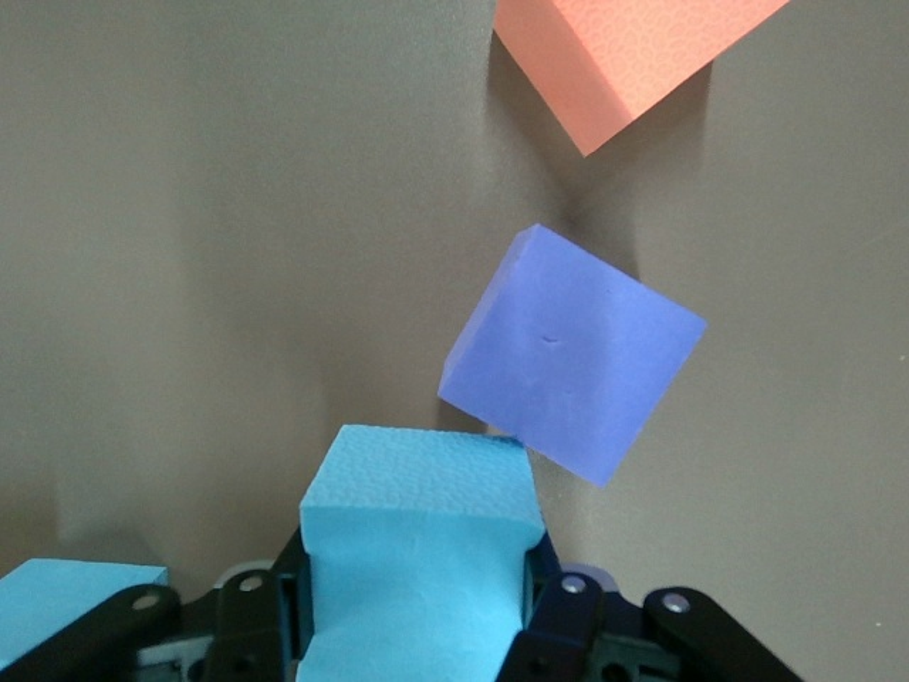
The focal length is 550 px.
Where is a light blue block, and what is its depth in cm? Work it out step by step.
Position in the image: (421, 519)
Endpoints: (310, 553), (523, 558)
Span in the image = sqrt((523 - 310)^2 + (558 - 553)^2) = 213 px
True span: about 5.1 cm
Distance from the camera = focal length * true span / span in the image = 550 * 5.1 / 213 = 13.2 cm
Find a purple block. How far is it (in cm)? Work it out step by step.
Position in the image: (570, 351)
Endpoints: (519, 439), (617, 270)
Span in the image = sqrt((617 - 519)^2 + (439 - 270)^2) = 195 px
True span: about 5.9 cm
Distance from the camera = focal length * true span / span in the image = 550 * 5.9 / 195 = 16.6 cm
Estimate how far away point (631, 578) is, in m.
0.24
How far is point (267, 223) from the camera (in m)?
0.22
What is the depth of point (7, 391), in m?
0.23
